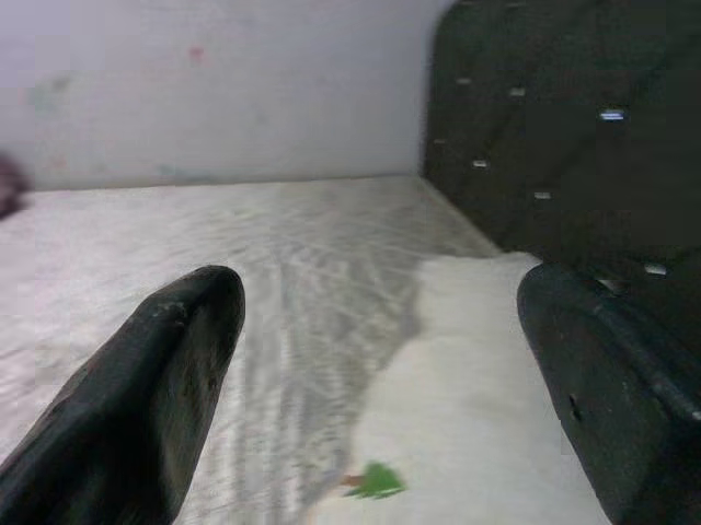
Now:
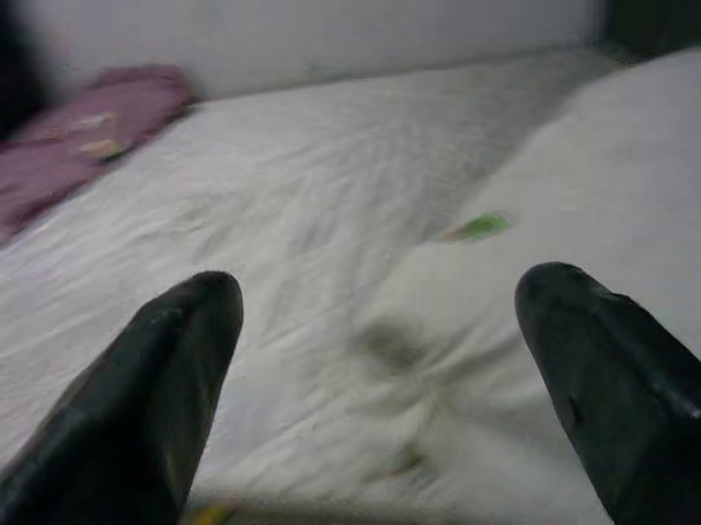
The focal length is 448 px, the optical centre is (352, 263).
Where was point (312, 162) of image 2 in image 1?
hidden
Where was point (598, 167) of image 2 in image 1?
[464, 424]
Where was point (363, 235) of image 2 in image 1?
[245, 413]
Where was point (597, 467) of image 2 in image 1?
on the gripper
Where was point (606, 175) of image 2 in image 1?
[471, 435]
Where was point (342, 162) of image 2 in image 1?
hidden
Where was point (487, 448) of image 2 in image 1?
out of view
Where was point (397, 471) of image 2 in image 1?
out of view
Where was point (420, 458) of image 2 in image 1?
out of view
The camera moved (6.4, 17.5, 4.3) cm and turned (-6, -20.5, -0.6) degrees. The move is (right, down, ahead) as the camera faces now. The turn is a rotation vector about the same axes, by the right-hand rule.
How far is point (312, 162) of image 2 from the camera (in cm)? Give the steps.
Same point in image 1: hidden, so can't triangulate
Depth ≈ 85.1 cm
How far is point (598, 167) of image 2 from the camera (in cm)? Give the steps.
Same point in image 1: (464, 424)
Lens distortion: small
Without the rotation = (464, 424) rotated by (6, 20.5, 0.6) degrees = (650, 397)
Shift in y = 397 - 167 = 230 px
Pixels from centre = 397 - 263 = 134 px
Depth = (focal length * move down - pixels from centre * move ahead) / shift = (448 * 17.5 - 134 * 4.3) / 230 = (7840 - 576.2) / 230 = 7263.8 / 230 = 31.6 cm
